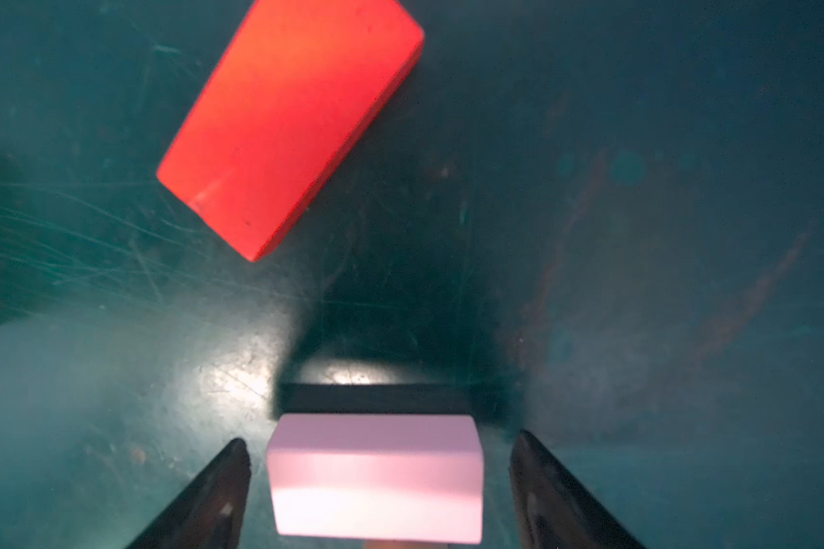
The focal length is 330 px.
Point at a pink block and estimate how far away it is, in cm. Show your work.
Location: (367, 475)
Endpoints: (269, 477), (483, 479)
Span in the image = √((483 − 269)² + (479 − 477)²) = 214 px
Real span ≈ 5.9 cm
Distance = focal length × real span / span in the image = 330 × 5.9 / 214 = 9.1 cm
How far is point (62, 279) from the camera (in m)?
0.100
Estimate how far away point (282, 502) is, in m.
0.094
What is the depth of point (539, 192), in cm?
8.2
